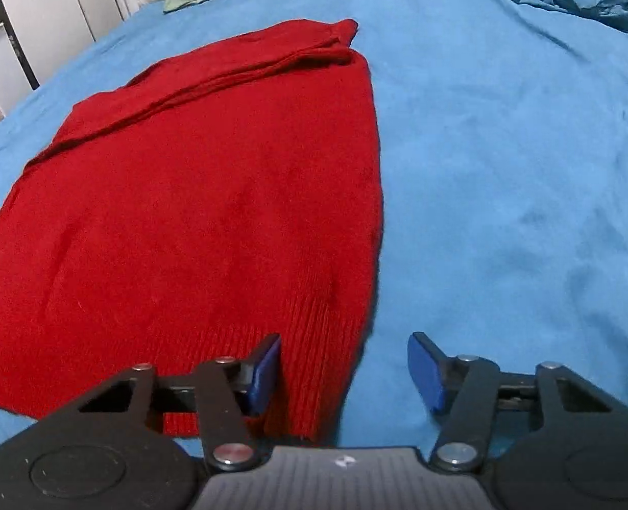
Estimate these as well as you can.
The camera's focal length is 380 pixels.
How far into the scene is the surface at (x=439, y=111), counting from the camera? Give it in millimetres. 252 mm
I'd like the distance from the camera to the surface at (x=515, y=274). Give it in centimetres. 15.7 cm
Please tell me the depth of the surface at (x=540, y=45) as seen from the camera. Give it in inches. 12.5 in
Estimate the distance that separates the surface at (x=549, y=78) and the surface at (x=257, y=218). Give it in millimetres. 276 mm
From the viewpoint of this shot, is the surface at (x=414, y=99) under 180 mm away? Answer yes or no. no
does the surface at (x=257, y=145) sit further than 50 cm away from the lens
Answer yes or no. no
